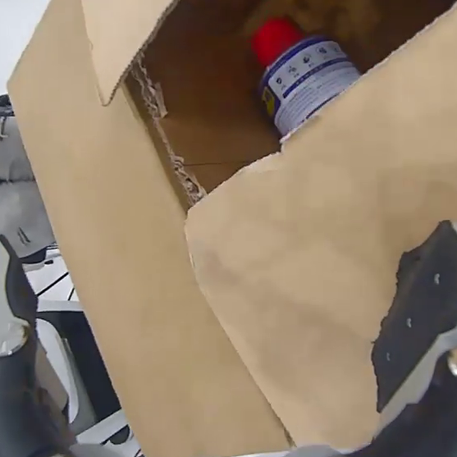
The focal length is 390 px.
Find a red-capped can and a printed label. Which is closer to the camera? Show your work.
Red-capped can: at (279, 41), depth ≈ 27.9 cm
Printed label: at (314, 79), depth ≈ 24.8 cm
Compare the depths: 24.8 < 27.9
Closer to the camera: printed label
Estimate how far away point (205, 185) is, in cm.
22.1
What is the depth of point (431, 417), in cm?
6.4
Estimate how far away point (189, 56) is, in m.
0.272
